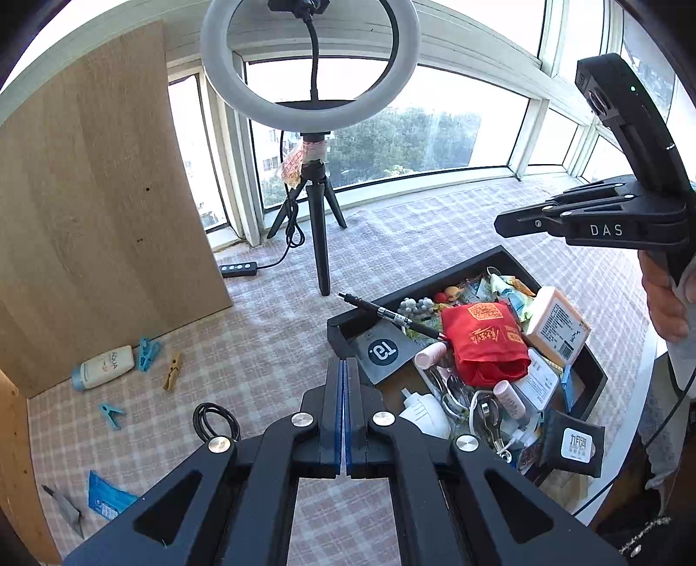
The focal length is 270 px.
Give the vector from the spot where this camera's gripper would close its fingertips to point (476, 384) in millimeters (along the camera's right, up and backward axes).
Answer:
(147, -65, -129)

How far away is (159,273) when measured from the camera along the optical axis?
0.306 m

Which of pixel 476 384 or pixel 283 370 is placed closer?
pixel 476 384

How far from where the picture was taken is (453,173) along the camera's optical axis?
66.6 cm

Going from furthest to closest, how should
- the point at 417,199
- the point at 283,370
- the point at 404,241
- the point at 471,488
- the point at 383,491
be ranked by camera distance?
1. the point at 417,199
2. the point at 404,241
3. the point at 283,370
4. the point at 383,491
5. the point at 471,488

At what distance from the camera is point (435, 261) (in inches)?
17.95

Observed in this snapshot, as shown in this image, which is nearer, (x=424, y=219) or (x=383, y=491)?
(x=383, y=491)

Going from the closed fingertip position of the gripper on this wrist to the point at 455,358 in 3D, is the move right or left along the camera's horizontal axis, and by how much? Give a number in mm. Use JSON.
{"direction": "right", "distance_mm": 127}

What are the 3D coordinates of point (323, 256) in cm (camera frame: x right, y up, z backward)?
(-3.0, 5.7, -39.3)

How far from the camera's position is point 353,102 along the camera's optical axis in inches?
10.80

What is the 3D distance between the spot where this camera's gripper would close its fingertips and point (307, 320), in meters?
0.248

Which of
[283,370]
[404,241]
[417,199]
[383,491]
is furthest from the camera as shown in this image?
[417,199]

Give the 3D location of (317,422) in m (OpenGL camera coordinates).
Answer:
(-0.008, -0.040, -0.077)

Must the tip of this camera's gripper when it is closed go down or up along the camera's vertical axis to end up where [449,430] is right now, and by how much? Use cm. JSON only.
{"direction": "down", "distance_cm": 11.0}

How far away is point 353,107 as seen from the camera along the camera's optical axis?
0.909 feet

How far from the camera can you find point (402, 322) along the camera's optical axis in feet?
1.074

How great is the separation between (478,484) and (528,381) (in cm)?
29.0

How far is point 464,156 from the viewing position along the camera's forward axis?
0.660 meters

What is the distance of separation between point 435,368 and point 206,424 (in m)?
0.284

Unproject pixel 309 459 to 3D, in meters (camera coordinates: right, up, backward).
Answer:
(-0.010, -0.047, -0.065)

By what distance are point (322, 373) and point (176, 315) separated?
244 millimetres

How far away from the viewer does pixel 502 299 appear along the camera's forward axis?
0.338 meters

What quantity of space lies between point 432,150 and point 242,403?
0.693 metres

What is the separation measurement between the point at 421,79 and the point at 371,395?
0.625 m

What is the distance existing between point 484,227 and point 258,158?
49.6 cm

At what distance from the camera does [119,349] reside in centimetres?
29.4

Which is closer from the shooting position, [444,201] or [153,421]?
[153,421]
